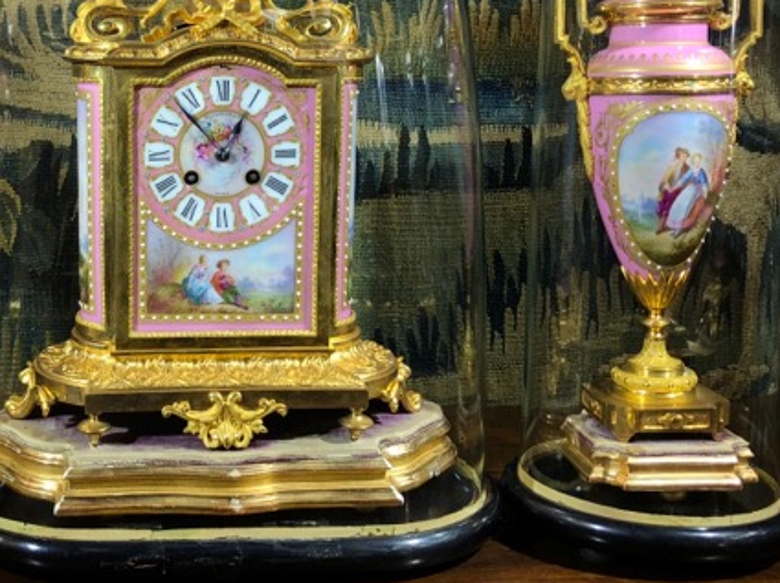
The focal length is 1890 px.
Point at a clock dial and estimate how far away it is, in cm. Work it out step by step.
Pixel: (224, 151)
Endpoints: (153, 211), (305, 88)
Size in pixels = √((305 - 153)² + (211 - 88)²) = 196 px
Physical size ≈ 11.6 cm
Depth = focal length · physical size / size in pixels = 1890 · 11.6 / 196 = 111.9 cm
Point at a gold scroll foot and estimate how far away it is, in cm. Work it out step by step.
Pixel: (224, 418)
Endpoints: (162, 415), (287, 413)
Size in pixels = √((287 - 162)² + (415 - 413)²) = 125 px
Physical size ≈ 7.3 cm
Depth = focal length · physical size / size in pixels = 1890 · 7.3 / 125 = 110.4 cm
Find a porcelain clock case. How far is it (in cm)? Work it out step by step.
Pixel: (215, 204)
Endpoints: (197, 347), (237, 50)
Size in pixels = √((237 - 197)² + (347 - 50)²) = 300 px
Physical size ≈ 17.9 cm
Depth = focal length · physical size / size in pixels = 1890 · 17.9 / 300 = 112.8 cm
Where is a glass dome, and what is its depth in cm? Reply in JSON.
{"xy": [224, 171], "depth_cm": 112.1}
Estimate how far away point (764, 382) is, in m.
1.242
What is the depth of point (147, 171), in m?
1.120
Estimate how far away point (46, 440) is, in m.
1.104
